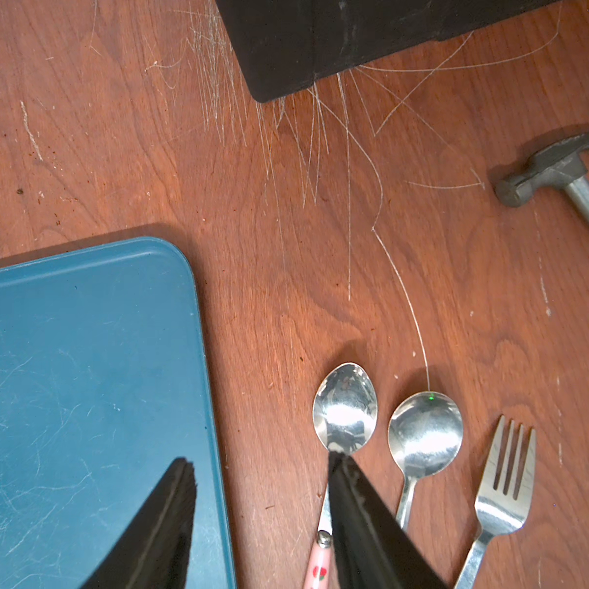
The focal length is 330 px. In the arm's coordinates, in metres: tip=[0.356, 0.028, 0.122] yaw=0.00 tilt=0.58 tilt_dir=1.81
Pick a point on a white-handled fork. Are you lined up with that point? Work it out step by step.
White-handled fork: pixel (504, 494)
Going straight down, the gripper lands at: (296, 396)
Offset right in the picture ≈ 0.108 m
Offset up in the picture ≈ -0.039 m
Picture right, in the arm's axes = (cos(yaw), sin(yaw)) = (cos(0.00), sin(0.00)) = (1.000, 0.000)
Picture up, in the arm's axes = (-sin(yaw), cos(yaw)) = (0.000, 1.000)
Move = offset right × picture right + offset up × picture up = 0.108 × (1.000, 0.000) + (-0.039) × (0.000, 1.000) = (0.108, -0.039) m
New position = tip + move = (0.356, 0.028) + (0.108, -0.039) = (0.464, -0.011) m
Length of the move = √(0.108² + (-0.039)²) = 0.115 m
Lined up (within 0.02 m)? 0.115 ≥ 0.02, so no
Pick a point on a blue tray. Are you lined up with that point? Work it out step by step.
Blue tray: pixel (11, 399)
Going straight down, the gripper lands at: (296, 396)
Offset right in the picture ≈ -0.203 m
Offset up in the picture ≈ -0.009 m
Picture right, in the arm's axes = (cos(yaw), sin(yaw)) = (cos(0.00), sin(0.00)) = (1.000, 0.000)
Picture up, in the arm's axes = (-sin(yaw), cos(yaw)) = (0.000, 1.000)
Move = offset right × picture right + offset up × picture up = -0.203 × (1.000, 0.000) + (-0.009) × (0.000, 1.000) = (-0.203, -0.009) m
New position = tip + move = (0.356, 0.028) + (-0.203, -0.009) = (0.153, 0.019) m
Length of the move = √((-0.203)² + (-0.009)²) = 0.203 m
Lined up (within 0.02 m)? 0.203 ≥ 0.02, so no
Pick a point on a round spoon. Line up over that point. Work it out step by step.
Round spoon: pixel (426, 424)
Going straight down, the gripper lands at: (296, 396)
Offset right in the picture ≈ 0.070 m
Offset up in the picture ≈ -0.007 m
Picture right, in the arm's axes = (cos(yaw), sin(yaw)) = (cos(0.00), sin(0.00)) = (1.000, 0.000)
Picture up, in the arm's axes = (-sin(yaw), cos(yaw)) = (0.000, 1.000)
Move = offset right × picture right + offset up × picture up = 0.070 × (1.000, 0.000) + (-0.007) × (0.000, 1.000) = (0.070, -0.007) m
New position = tip + move = (0.356, 0.028) + (0.070, -0.007) = (0.426, 0.021) m
Length of the move = √(0.070² + (-0.007)²) = 0.070 m
Lined up to begin with (within 0.02 m)? 0.070 ≥ 0.02, so no
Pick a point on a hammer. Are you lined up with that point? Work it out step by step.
Hammer: pixel (557, 168)
Going straight down, the gripper lands at: (296, 396)
Offset right in the picture ≈ 0.142 m
Offset up in the picture ≈ 0.120 m
Picture right, in the arm's axes = (cos(yaw), sin(yaw)) = (cos(0.00), sin(0.00)) = (1.000, 0.000)
Picture up, in the arm's axes = (-sin(yaw), cos(yaw)) = (0.000, 1.000)
Move = offset right × picture right + offset up × picture up = 0.142 × (1.000, 0.000) + 0.120 × (0.000, 1.000) = (0.142, 0.120) m
New position = tip + move = (0.356, 0.028) + (0.142, 0.120) = (0.498, 0.148) m
Length of the move = √(0.142² + 0.120²) = 0.186 m
Lined up (within 0.02 m)? 0.186 ≥ 0.02, so no
